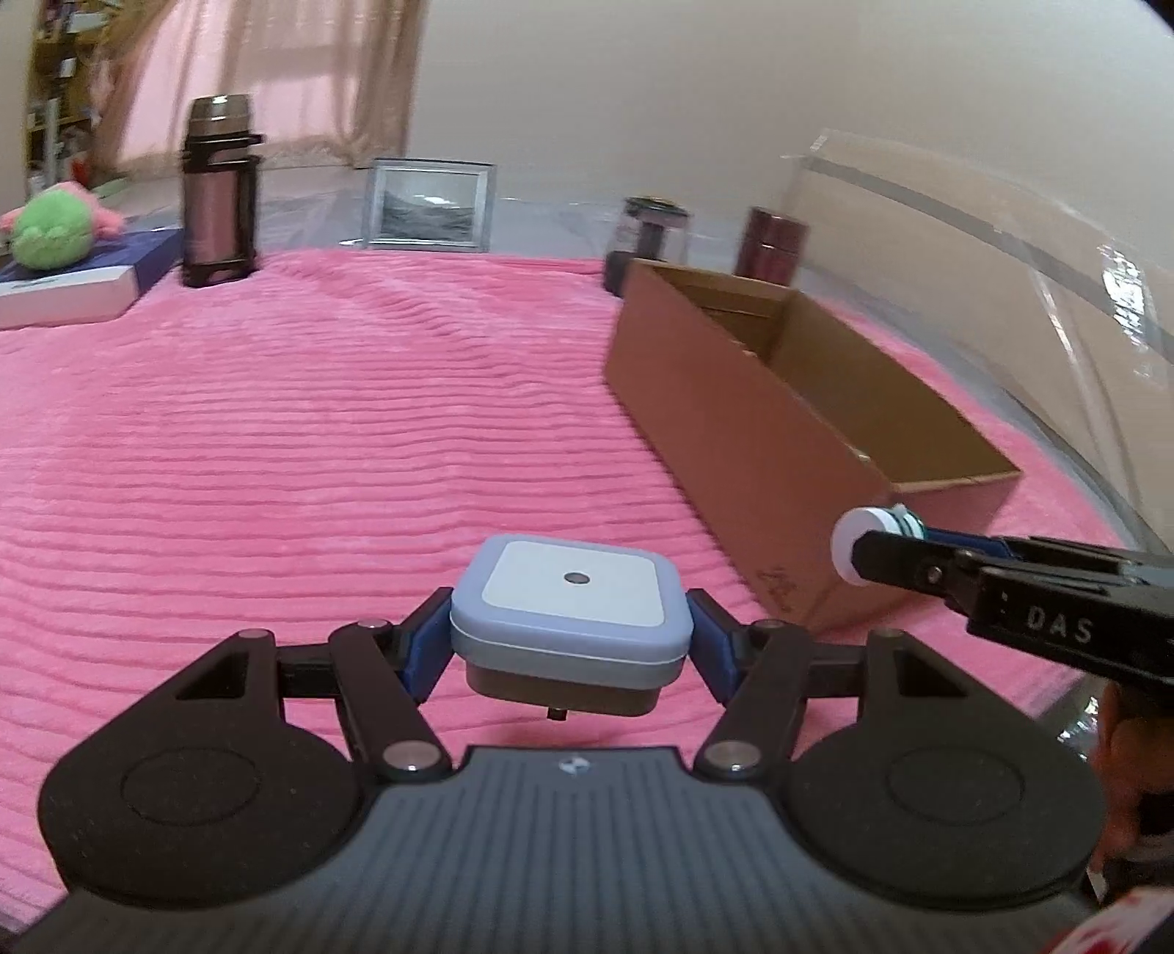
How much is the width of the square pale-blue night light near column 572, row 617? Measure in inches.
2.1 in

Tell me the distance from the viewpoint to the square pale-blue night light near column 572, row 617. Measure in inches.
4.7 in, roughly.

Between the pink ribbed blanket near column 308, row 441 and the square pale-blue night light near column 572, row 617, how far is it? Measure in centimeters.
They're about 35.3 cm apart.

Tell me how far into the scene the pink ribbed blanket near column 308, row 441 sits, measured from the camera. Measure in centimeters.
About 39.9 cm from the camera.

